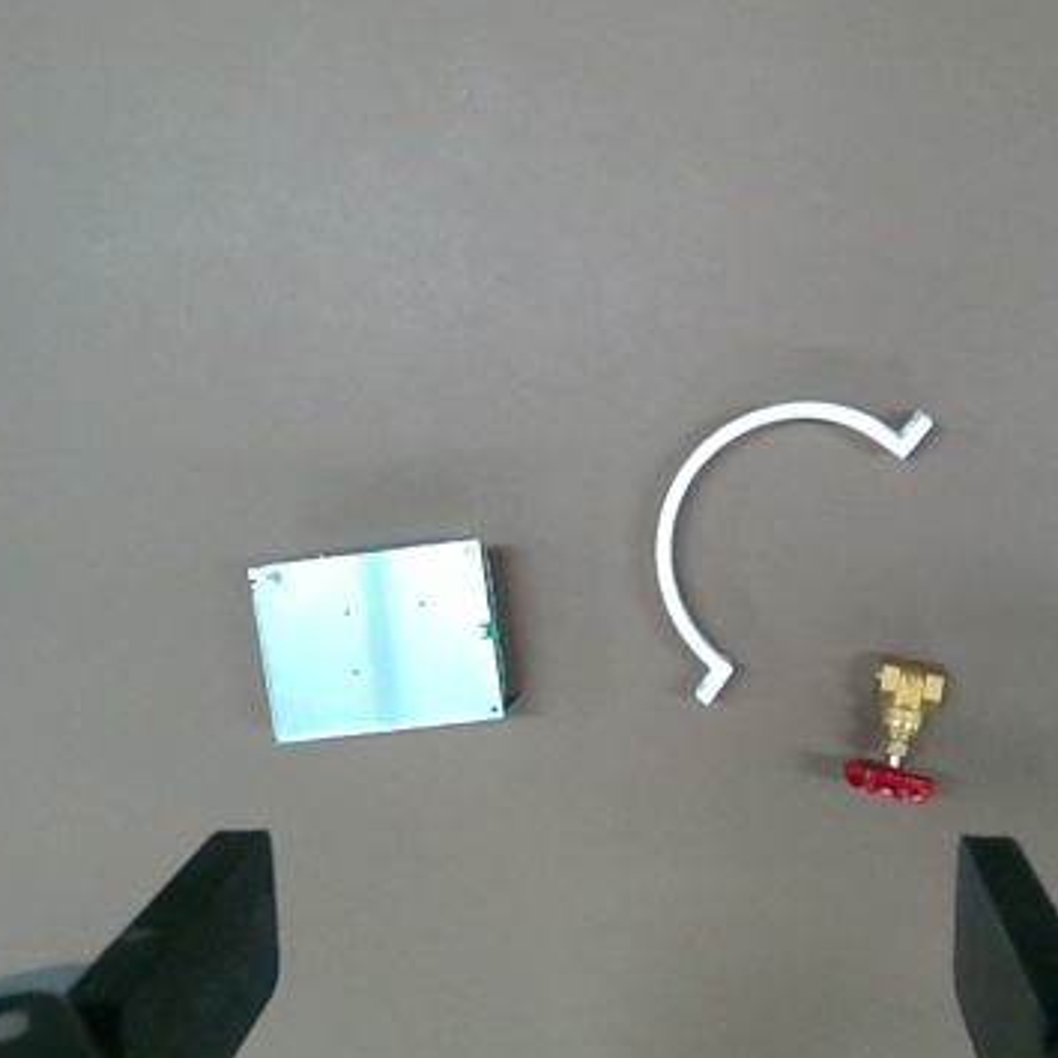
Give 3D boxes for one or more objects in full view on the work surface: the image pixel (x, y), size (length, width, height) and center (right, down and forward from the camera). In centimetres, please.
- white curved plastic part: [907, 437]; [19.4, 9.2, 2.2]; [12.4, -1.0, 63.0] cm

